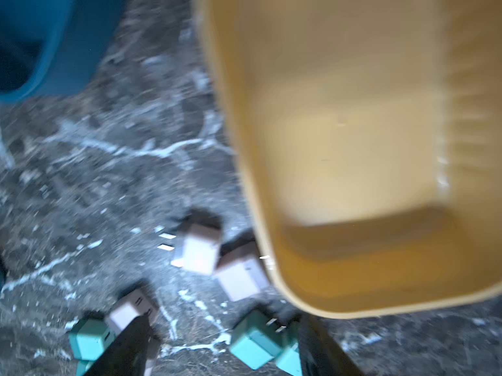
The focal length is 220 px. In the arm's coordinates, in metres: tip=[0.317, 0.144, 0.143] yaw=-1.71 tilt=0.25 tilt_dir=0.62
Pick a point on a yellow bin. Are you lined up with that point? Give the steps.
Yellow bin: pixel (378, 99)
Going straight down, the gripper lands at: (245, 214)
Offset right in the picture ≈ 0.102 m
Offset up in the picture ≈ 0.097 m
Picture right, in the arm's axes = (cos(yaw), sin(yaw)) = (cos(-1.71), sin(-1.71)) = (-0.139, -0.990)
Picture up, in the arm's axes = (-sin(yaw), cos(yaw)) = (0.990, -0.139)
Move = offset right × picture right + offset up × picture up = 0.102 × (-0.139, -0.990) + 0.097 × (0.990, -0.139) = (0.082, -0.114) m
Goal = tip + move = (0.317, 0.144) + (0.082, -0.114) = (0.399, 0.030) m
Length of the move = √(0.082² + (-0.114)²) = 0.140 m
Lined up (within 0.02 m)? 0.140 ≥ 0.02, so no
